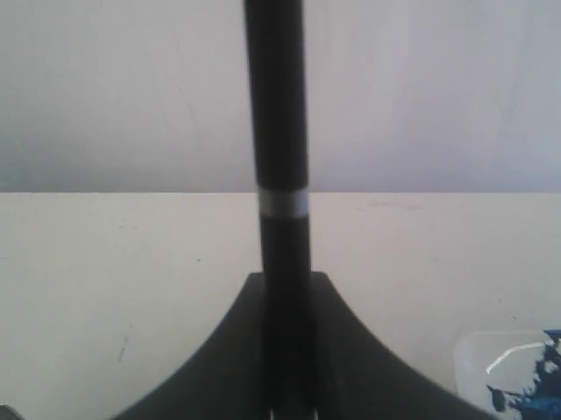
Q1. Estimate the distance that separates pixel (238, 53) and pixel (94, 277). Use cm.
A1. Approx. 34.7 cm.

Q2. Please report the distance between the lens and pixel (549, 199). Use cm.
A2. Approx. 61.1 cm.

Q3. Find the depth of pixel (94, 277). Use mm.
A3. Approx. 523 mm.

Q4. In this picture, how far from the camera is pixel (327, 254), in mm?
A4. Approx. 541 mm.

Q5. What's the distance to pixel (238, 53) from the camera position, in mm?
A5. Approx. 600 mm.

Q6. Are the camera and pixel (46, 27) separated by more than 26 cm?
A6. Yep.

